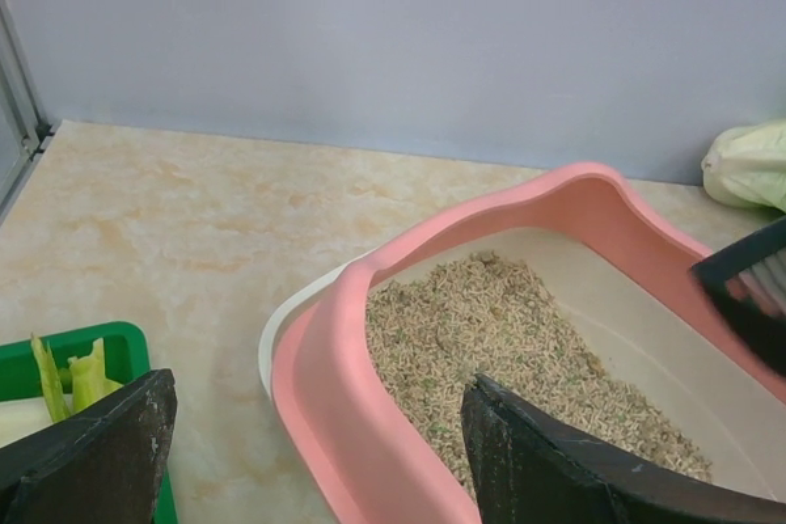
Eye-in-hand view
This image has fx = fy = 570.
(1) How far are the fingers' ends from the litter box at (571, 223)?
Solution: Roughly 0.324 m.
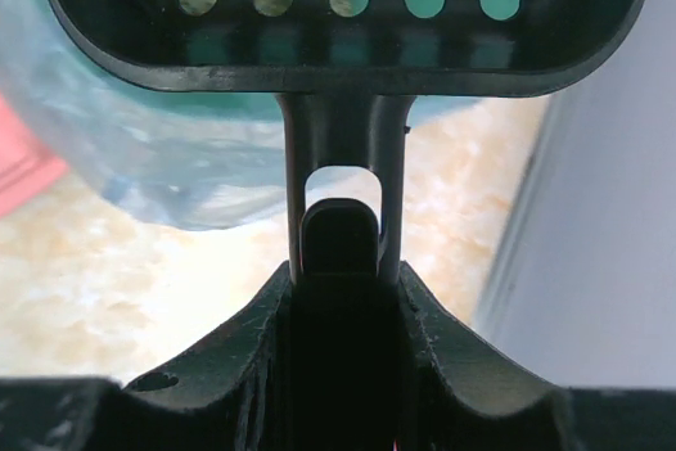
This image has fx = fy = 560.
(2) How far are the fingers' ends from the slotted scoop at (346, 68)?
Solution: Roughly 0.066 m.
